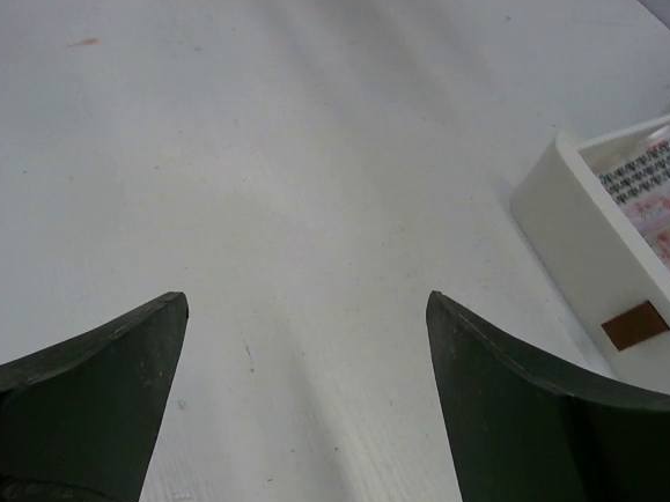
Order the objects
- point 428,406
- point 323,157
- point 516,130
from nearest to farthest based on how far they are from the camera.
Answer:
point 428,406 → point 323,157 → point 516,130

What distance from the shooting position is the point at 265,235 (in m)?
0.344

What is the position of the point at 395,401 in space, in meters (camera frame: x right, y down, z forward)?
(0.039, 0.098, 0.294)

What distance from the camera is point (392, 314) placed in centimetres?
32.3

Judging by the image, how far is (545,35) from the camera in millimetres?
488

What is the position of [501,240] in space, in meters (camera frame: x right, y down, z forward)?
(0.131, -0.009, 0.360)

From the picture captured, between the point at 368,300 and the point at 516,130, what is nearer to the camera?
the point at 368,300

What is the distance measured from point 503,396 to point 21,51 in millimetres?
507

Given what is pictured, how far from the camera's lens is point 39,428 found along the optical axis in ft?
0.240

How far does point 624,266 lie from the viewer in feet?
0.936

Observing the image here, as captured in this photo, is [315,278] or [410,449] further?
[315,278]

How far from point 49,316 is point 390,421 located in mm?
238

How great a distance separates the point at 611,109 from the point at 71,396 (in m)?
0.507

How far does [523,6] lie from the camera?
0.510 metres

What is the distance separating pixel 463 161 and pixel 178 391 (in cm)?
29.1

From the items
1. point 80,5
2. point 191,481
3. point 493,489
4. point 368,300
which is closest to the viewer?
point 493,489

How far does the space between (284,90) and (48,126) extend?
8.05 inches

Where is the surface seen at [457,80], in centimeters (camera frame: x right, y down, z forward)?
(11.9, -16.6, 44.3)

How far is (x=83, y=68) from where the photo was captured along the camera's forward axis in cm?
40.9

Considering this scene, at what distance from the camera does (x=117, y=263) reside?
0.322 metres

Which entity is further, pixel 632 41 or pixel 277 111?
pixel 632 41

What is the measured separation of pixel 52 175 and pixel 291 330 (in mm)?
229

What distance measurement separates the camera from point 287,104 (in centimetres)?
40.8
